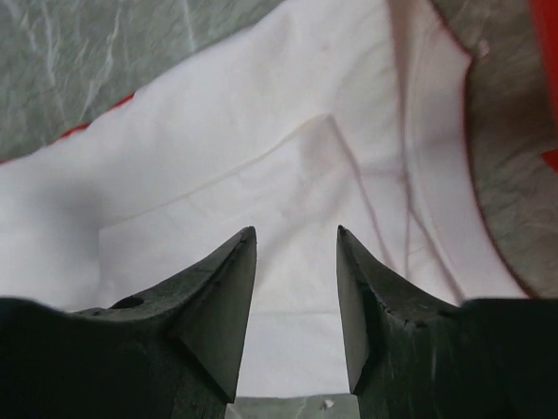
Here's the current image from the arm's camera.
* **remaining stroke from the gripper tips to the white cloth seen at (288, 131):** 7 cm
